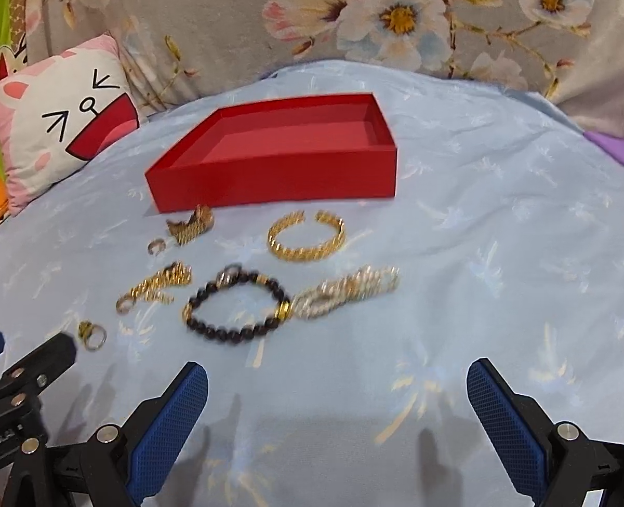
- The spot at (409,359) is how far from the camera? No need to be exact.
- Roughly 16 cm
- Check if the spot at (300,71) is closer to camera than the spot at (298,148).
- No
- How far is the spot at (502,397) from where the picture was taken? No need to be exact.
- Roughly 8 cm
- Which of the spot at (323,483) and the spot at (470,182) is the camera farther from?
- The spot at (470,182)
- Need depth of the spot at (562,407) from the camera. No need to be exact.
- Roughly 12 cm
- From the spot at (298,148), how far is the spot at (562,407)? No need to be exact.
- Roughly 39 cm
